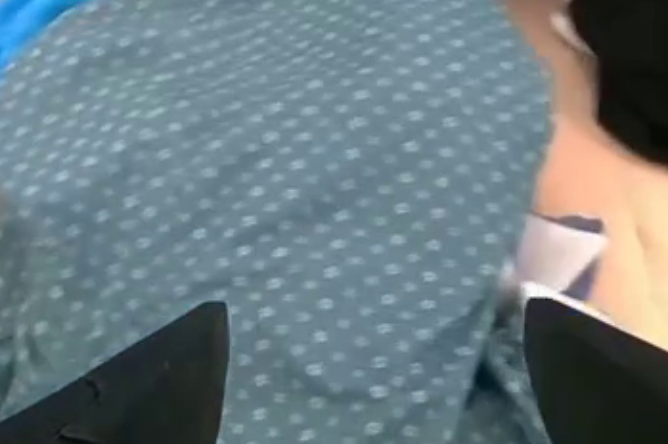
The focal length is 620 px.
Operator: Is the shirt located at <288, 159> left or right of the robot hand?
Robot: Left for the shirt located at <288, 159>.
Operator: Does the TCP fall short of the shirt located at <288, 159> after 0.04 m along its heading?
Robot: yes
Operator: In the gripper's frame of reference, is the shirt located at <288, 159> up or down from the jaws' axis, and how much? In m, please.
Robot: 0.005 m up.
